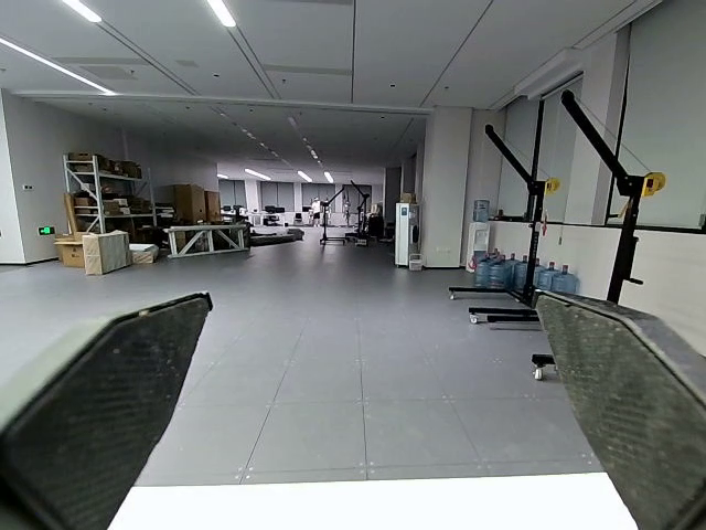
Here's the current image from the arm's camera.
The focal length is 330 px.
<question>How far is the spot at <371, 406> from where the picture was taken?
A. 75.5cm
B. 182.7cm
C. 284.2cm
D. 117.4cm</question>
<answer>B</answer>
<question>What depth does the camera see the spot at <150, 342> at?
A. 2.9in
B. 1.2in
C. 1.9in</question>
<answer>A</answer>
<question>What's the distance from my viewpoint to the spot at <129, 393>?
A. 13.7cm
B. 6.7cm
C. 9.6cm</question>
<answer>B</answer>
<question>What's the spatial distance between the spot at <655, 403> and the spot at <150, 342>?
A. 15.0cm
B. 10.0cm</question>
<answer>B</answer>
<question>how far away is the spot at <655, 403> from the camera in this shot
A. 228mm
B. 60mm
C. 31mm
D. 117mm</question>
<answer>B</answer>
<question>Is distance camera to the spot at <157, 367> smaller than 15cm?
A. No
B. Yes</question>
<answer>B</answer>
